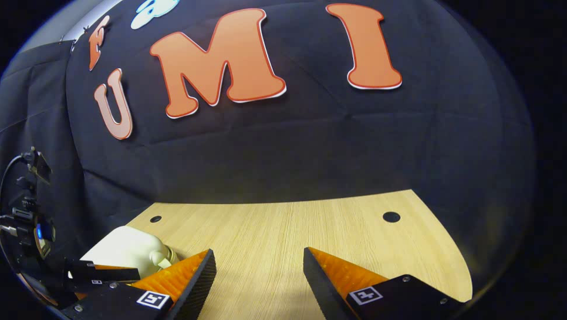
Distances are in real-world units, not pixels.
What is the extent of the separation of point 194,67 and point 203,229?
535mm

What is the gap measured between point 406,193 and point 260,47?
0.646m

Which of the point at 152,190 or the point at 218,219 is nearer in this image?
the point at 218,219

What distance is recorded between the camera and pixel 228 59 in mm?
395

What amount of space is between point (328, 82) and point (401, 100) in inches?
8.13

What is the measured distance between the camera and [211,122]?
0.480 meters

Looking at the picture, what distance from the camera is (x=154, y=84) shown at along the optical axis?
431mm

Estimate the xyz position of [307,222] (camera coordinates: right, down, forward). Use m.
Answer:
(0.071, 0.194, 0.501)

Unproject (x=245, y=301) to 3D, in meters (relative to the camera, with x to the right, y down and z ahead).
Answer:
(-0.060, 0.311, 0.265)

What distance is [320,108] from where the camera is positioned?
1.451 feet

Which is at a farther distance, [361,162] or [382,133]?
[361,162]

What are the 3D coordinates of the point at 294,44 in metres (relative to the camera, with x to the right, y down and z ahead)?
(0.040, -0.315, 0.376)

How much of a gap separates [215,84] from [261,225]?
45.4 cm

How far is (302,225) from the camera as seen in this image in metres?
0.489

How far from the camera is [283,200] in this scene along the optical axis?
602 millimetres

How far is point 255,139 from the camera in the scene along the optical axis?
1.632ft

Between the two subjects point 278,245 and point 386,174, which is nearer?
point 278,245

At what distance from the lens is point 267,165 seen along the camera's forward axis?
53.6 cm

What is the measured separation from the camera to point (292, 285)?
0.988 ft

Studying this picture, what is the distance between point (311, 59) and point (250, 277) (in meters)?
0.575

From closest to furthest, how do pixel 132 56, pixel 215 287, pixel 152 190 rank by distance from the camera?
pixel 215 287, pixel 132 56, pixel 152 190

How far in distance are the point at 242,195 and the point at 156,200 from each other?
41.4 cm

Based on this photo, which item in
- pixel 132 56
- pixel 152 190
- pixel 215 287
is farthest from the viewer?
pixel 152 190
